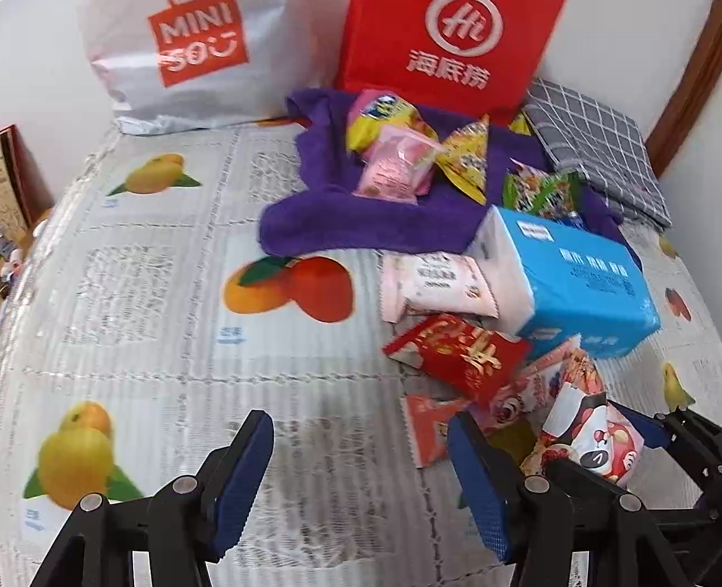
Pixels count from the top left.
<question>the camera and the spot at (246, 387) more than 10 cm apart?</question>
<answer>yes</answer>
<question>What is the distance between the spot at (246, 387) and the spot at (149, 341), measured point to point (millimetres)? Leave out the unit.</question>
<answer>66</answer>
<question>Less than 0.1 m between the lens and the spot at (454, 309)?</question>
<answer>no</answer>
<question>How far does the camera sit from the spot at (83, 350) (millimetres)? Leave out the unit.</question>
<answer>154</answer>
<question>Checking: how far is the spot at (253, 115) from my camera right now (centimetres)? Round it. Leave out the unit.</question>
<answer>32</answer>
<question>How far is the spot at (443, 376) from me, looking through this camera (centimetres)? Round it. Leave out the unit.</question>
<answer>18</answer>
